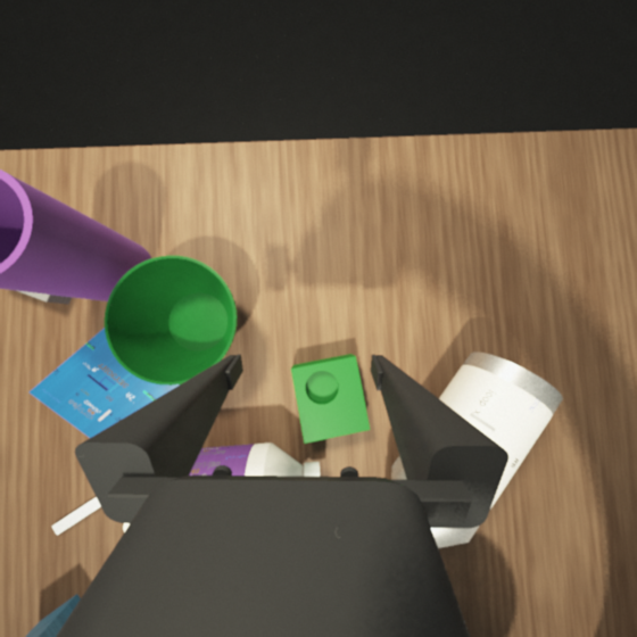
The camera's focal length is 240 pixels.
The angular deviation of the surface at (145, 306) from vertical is 27 deg.
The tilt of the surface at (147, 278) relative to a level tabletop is 70 deg.
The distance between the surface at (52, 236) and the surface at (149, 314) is 8.7 centimetres.
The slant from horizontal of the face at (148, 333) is 62 deg.
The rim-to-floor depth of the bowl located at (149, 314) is 4.6 centimetres.
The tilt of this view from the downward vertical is 3 deg.
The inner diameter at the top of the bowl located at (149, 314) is 9.9 centimetres.
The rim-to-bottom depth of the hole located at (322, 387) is 0.8 centimetres.
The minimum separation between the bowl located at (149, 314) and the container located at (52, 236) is 1.1 centimetres.
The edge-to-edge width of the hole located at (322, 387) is 3.0 centimetres.
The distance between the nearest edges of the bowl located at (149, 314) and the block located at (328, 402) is 5.6 centimetres.
